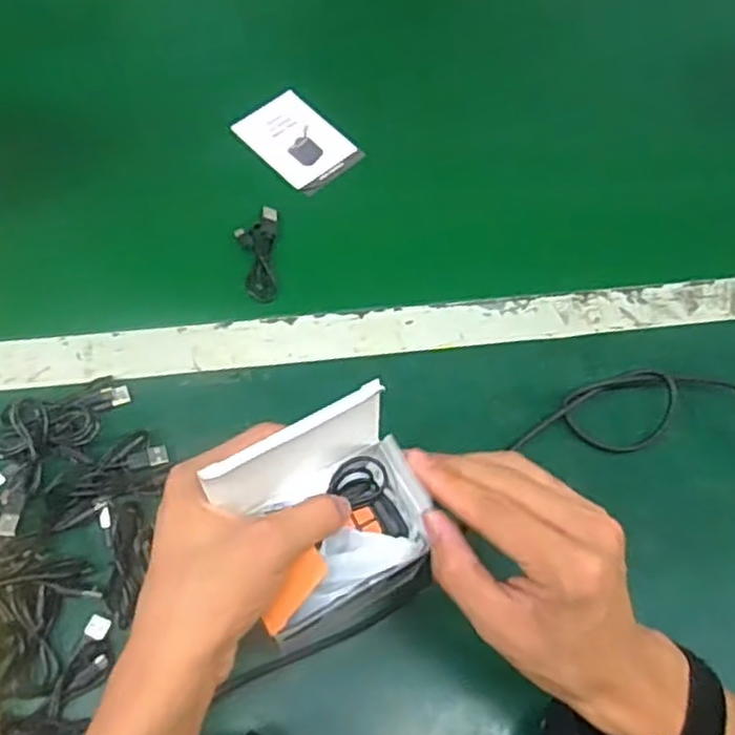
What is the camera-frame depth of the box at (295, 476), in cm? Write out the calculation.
Edges: (281, 429), (367, 619)
Actual size across the line of sight ≈ 10.4 cm
Apparent size = sqrt((367 - 281)^2 + (619 - 429)^2) = 209 px
Focal length ≈ 730 px
Depth = focal length * actual size / apparent size = 730 * 10.4 / 209 = 36.3 cm
